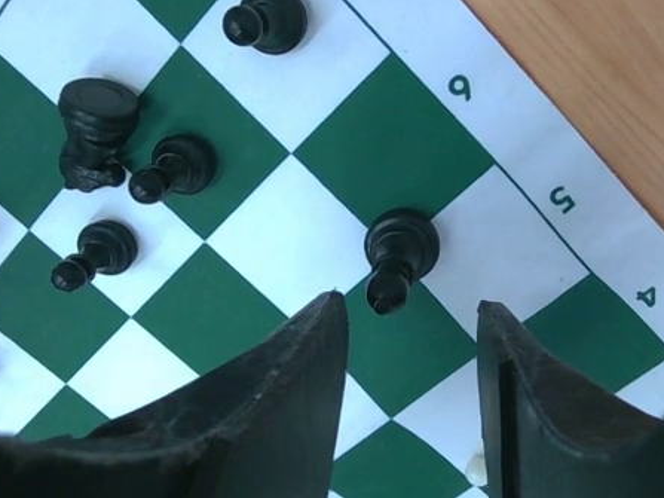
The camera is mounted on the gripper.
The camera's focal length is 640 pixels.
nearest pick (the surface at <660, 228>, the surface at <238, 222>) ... surface at <660, 228>
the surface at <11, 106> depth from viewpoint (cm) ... 18.0
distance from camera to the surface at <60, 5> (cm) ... 16.5
